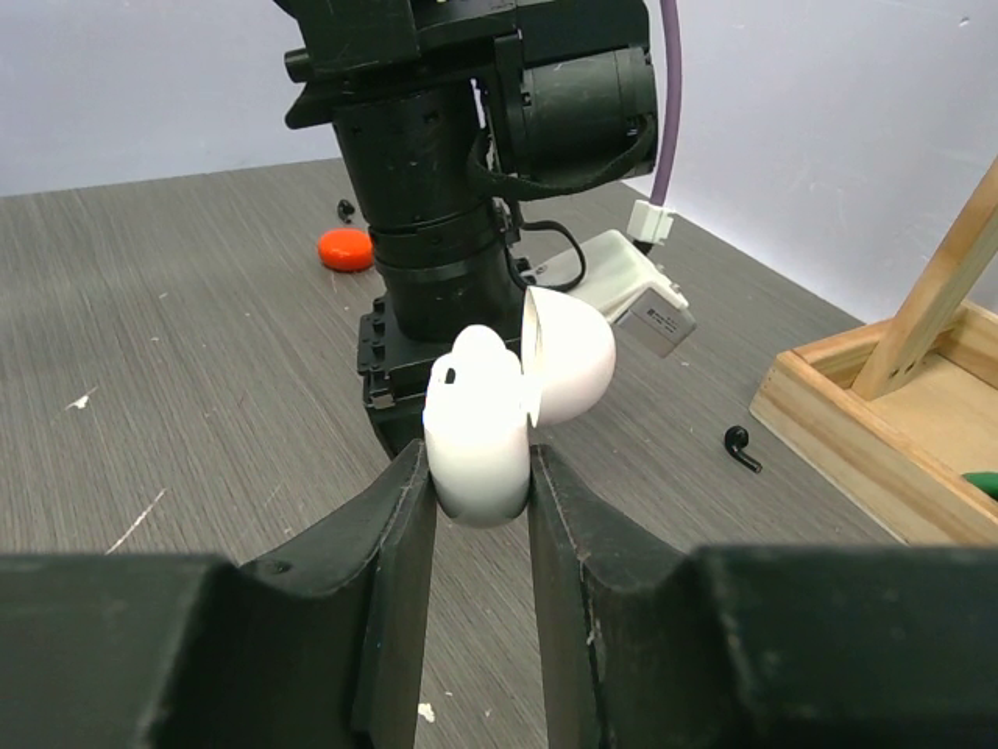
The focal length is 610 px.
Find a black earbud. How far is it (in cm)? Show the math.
Position in the image: (736, 440)
Endpoints: (731, 428), (748, 469)
Apparent span = √((748 - 731)² + (469 - 428)²) = 44 px
Real span ≈ 2.8 cm
Depth = focal length · real span / apparent span = 610 · 2.8 / 44 = 38.8 cm
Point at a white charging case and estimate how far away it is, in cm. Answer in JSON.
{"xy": [481, 418], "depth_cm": 11.4}
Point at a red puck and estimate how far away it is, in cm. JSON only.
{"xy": [345, 248], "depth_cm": 51.0}
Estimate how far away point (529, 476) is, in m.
0.125
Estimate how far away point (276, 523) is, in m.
0.321
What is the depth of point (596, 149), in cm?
21.9
